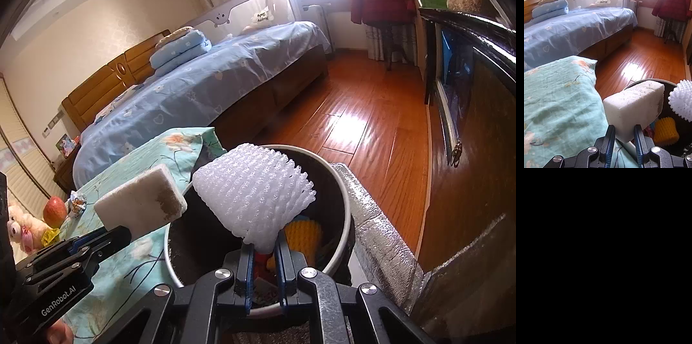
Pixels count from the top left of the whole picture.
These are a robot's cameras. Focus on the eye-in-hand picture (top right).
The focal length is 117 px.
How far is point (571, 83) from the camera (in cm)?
22.7
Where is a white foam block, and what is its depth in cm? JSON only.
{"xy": [634, 107], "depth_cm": 10.6}
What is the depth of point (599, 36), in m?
0.823
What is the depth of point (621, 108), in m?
0.097
